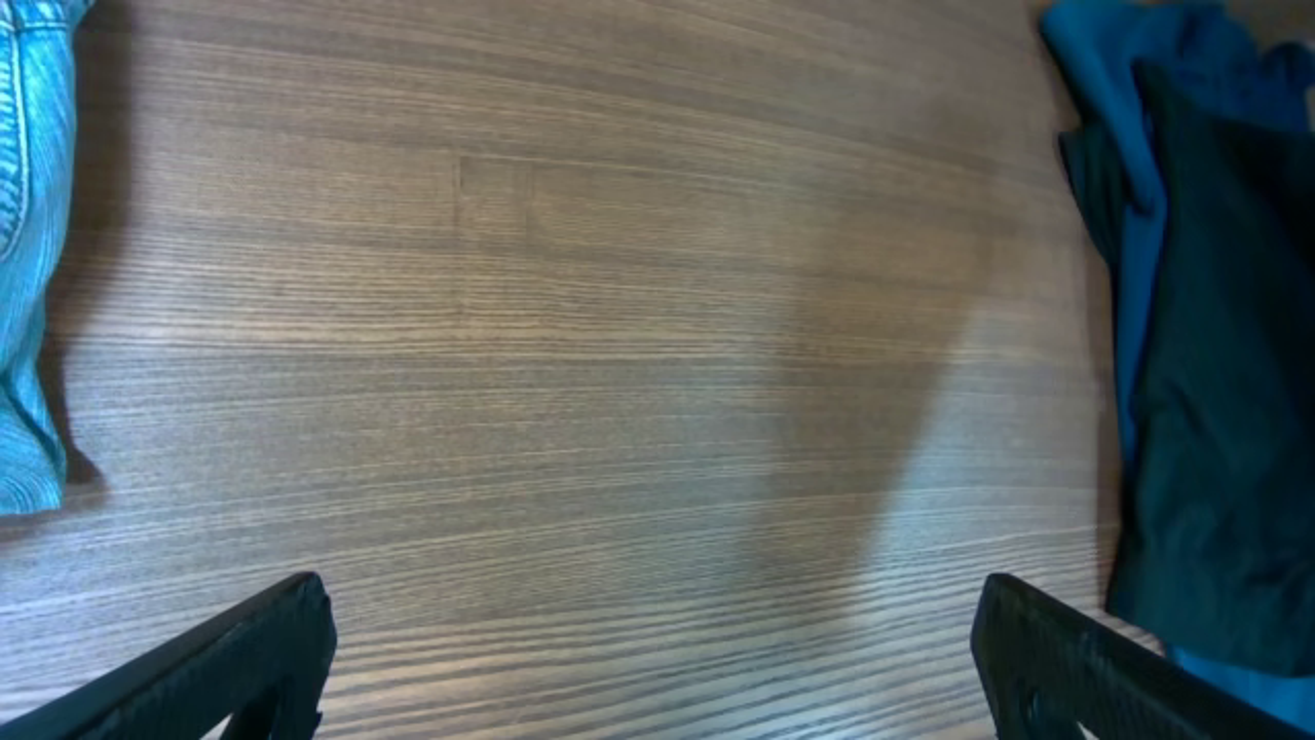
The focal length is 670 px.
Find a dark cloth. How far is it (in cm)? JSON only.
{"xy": [1213, 584], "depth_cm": 50.4}
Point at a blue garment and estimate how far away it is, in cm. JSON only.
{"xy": [1102, 33], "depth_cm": 57.8}
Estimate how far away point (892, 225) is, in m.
0.451
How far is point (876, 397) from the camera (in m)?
0.416
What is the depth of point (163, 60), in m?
0.283
